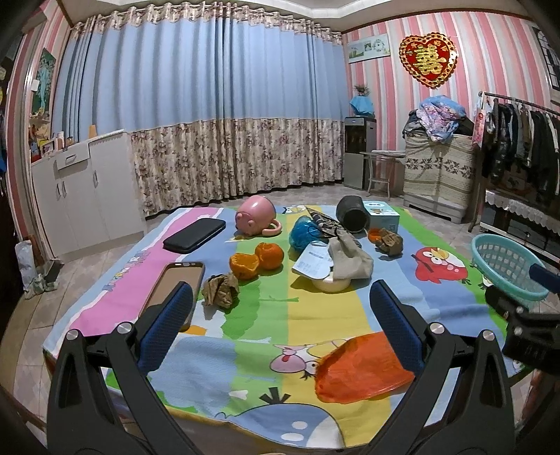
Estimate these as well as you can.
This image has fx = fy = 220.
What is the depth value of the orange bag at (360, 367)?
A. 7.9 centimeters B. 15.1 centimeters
B.

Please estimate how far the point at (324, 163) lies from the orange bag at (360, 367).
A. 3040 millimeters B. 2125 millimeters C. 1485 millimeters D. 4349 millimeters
A.

